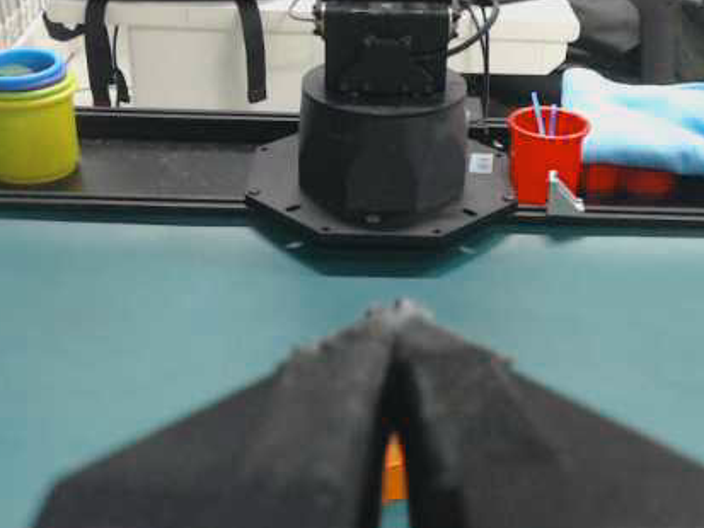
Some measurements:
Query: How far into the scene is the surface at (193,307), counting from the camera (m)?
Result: Roughly 0.733 m
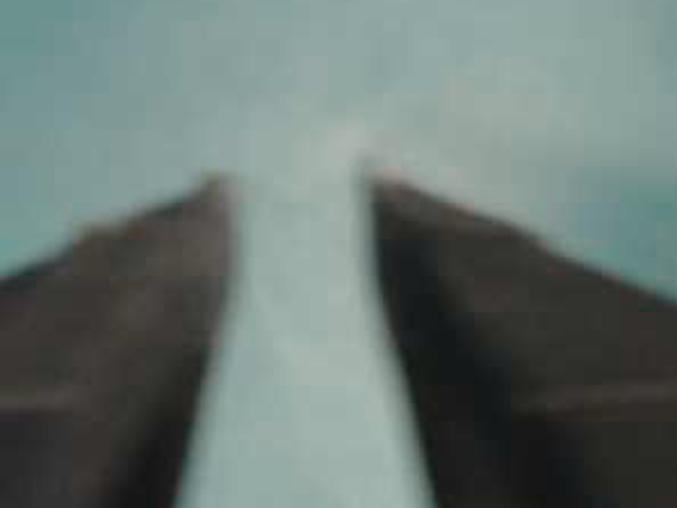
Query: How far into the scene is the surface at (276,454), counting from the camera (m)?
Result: Roughly 0.426 m
